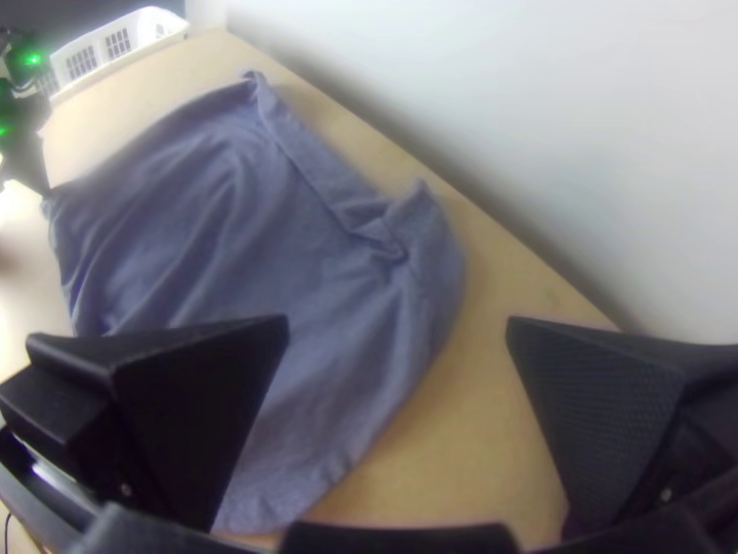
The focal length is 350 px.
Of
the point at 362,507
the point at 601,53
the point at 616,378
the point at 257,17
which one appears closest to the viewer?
the point at 616,378

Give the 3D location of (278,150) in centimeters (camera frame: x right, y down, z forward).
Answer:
(-13.3, -17.7, 46.9)

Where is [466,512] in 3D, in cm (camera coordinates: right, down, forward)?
(9.1, 24.4, 29.1)

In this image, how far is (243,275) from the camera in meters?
0.373

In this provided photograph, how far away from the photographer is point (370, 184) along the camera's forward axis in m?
0.466

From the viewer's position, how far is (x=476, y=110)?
22.20 inches

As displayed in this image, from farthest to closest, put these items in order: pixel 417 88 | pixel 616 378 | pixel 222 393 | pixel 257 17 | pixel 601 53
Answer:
pixel 257 17
pixel 417 88
pixel 601 53
pixel 222 393
pixel 616 378

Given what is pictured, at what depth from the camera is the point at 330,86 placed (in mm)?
793

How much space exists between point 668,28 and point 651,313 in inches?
20.86

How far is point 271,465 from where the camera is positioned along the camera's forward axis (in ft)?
0.949

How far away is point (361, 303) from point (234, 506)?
0.830ft

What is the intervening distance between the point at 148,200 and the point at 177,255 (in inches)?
4.12

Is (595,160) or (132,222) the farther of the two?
(595,160)

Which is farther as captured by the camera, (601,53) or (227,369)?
(601,53)

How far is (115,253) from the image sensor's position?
0.350 m

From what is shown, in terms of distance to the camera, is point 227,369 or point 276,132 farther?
point 276,132

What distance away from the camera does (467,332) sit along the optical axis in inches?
15.25

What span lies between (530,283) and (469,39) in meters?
0.414

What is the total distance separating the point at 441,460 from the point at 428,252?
233 mm

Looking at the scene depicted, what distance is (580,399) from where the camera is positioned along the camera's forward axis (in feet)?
0.216

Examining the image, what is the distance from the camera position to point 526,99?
1.575 ft

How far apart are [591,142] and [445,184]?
254mm

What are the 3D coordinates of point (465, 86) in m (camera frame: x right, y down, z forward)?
(0.170, -0.338, 0.547)
